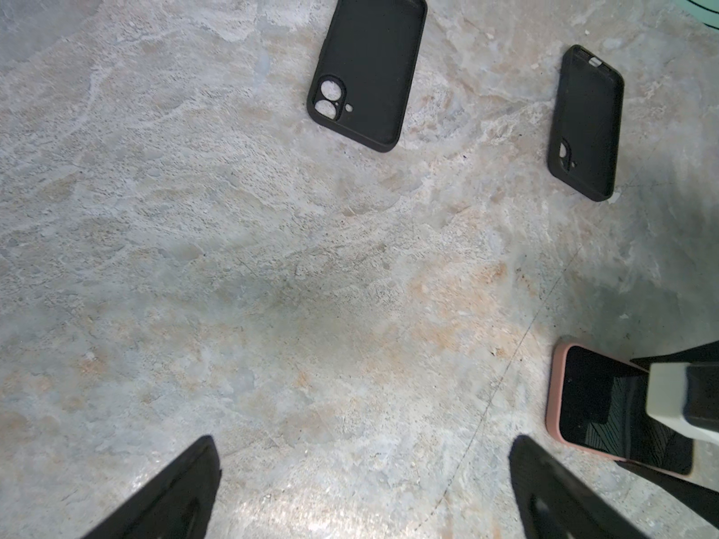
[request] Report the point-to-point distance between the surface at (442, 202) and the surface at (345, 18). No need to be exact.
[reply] 0.16 meters.
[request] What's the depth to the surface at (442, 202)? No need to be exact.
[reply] 0.25 meters.
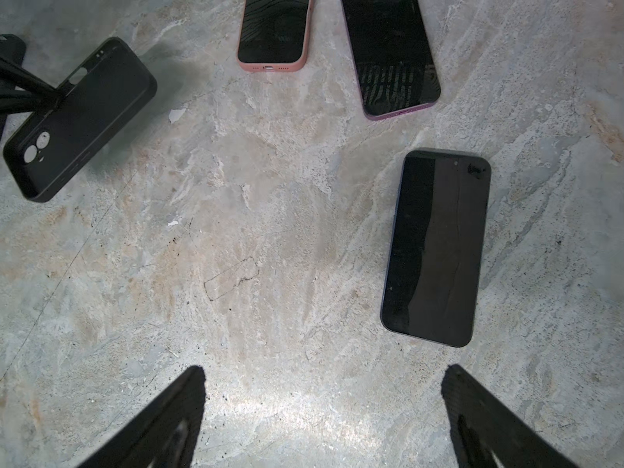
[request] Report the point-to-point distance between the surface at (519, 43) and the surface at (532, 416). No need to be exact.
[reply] 0.30 meters.
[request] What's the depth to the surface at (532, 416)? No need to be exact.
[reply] 0.19 meters.
